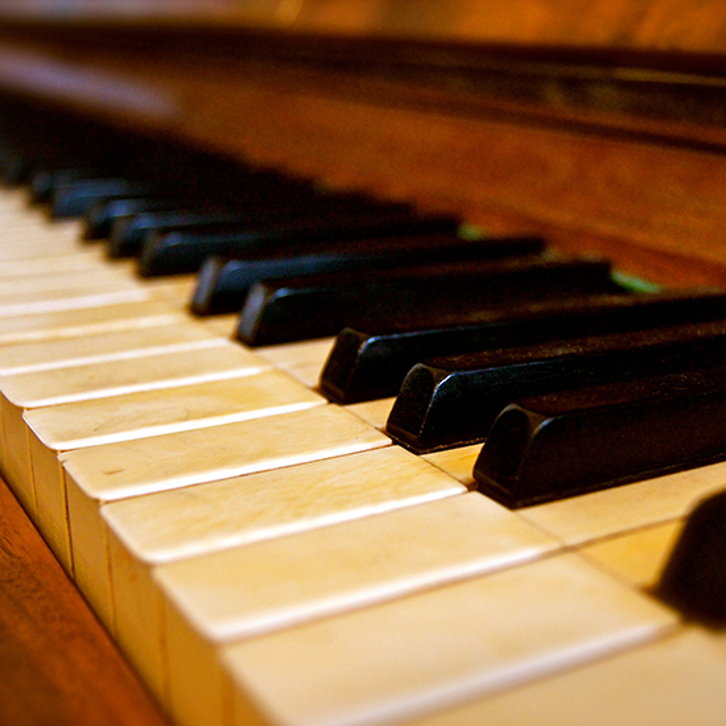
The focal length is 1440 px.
I'm trying to tell which is farther from the camera, the white piano key at column 246, row 526 or the black piano key at column 407, row 293.
black piano key
How wide is the black piano key at column 407, row 293, so I know how far to open the claw, in inches? Digits only.
0.4
